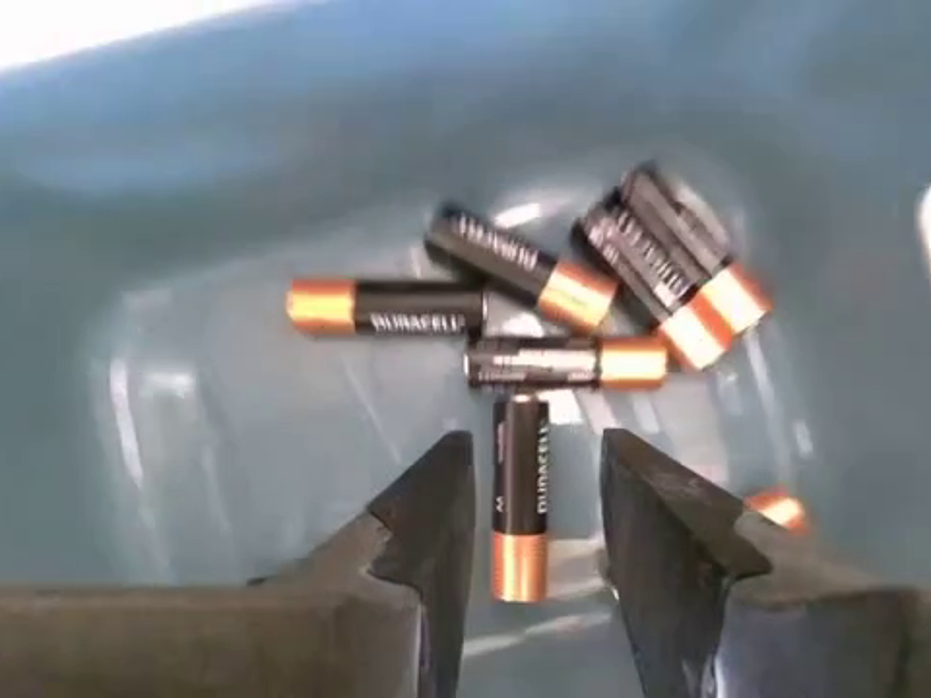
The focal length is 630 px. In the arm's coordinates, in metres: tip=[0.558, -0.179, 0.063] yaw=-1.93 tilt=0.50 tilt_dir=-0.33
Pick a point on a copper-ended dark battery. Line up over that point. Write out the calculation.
Copper-ended dark battery: pixel (518, 493)
Going straight down, the gripper lands at: (518, 455)
Offset right in the image ≈ 0.000 m
Offset up in the image ≈ -0.009 m
Image right, in the arm's axes = (cos(yaw), sin(yaw)) = (cos(-1.93), sin(-1.93)) = (-0.352, -0.936)
Image up, in the arm's axes = (-sin(yaw), cos(yaw)) = (0.936, -0.352)
Move = offset right × image right + offset up × image up = 0.000 × (-0.352, -0.936) + (-0.009) × (0.936, -0.352) = (-0.008, 0.003) m
Goal = tip + move = (0.558, -0.179) + (-0.008, 0.003) = (0.550, -0.176) m
Length of the move = √((-0.008)² + 0.003²) = 0.009 m
Already lined up (within 0.02 m)? 0.009 < 0.02, so yes
